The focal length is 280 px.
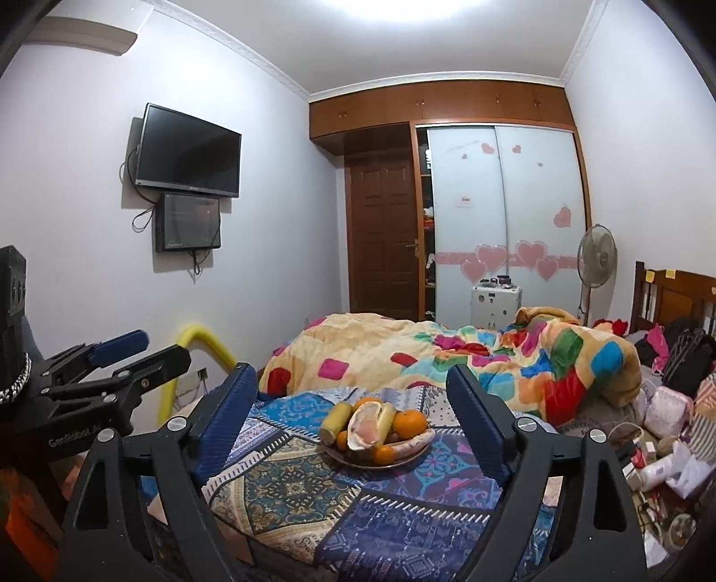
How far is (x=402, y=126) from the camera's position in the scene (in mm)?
2129

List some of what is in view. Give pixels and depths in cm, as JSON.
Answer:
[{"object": "plate", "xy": [354, 462], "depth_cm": 38.3}, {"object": "pomelo", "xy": [365, 425], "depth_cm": 40.8}]

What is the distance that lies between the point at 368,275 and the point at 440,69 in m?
2.30

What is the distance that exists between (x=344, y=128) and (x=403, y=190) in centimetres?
91.5

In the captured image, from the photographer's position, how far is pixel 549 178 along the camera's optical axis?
1680 millimetres

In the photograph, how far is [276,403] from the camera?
606mm

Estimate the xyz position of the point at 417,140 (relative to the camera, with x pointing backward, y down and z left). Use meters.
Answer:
(-2.052, -1.342, -0.575)

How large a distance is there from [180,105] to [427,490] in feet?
6.17

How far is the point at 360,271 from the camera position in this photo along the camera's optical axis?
3105mm

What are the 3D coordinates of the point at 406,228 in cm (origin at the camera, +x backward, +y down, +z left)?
(-281.7, -71.7, -59.4)

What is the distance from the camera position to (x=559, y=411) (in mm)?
526

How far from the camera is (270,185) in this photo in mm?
1938

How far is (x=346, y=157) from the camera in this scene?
9.681ft

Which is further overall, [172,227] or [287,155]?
[287,155]

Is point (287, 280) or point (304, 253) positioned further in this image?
point (304, 253)

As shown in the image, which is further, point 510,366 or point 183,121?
point 183,121

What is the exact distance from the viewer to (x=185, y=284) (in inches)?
51.05

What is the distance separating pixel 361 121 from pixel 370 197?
0.90 meters
